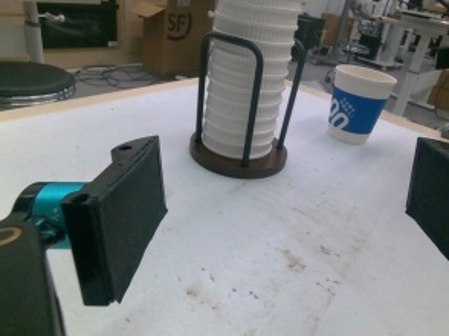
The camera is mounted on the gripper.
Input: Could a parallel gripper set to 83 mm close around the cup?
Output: Yep
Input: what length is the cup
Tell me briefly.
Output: around 110 mm
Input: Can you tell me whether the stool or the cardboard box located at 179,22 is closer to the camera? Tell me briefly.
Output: The nearer one is the stool.
